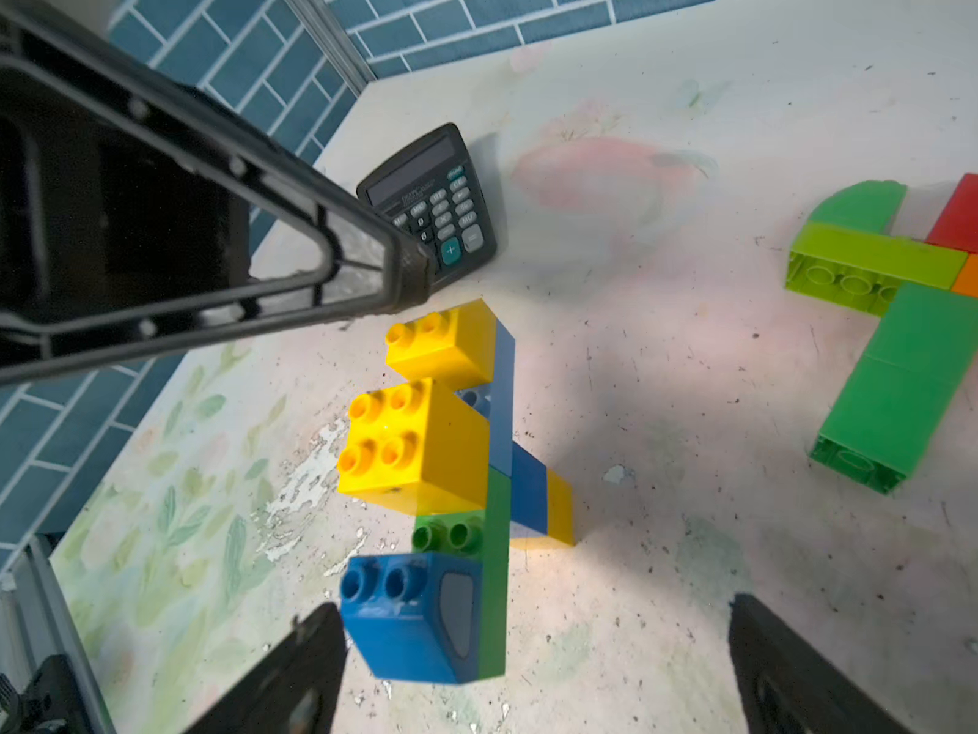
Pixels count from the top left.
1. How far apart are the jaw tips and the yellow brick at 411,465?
Roughly 5.0 cm
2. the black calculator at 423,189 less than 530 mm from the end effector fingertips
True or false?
True
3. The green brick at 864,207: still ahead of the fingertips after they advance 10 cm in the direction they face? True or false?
True
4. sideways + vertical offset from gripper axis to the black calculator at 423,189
Left: 10.1 cm, then up: 6.3 cm
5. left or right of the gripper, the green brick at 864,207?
Right
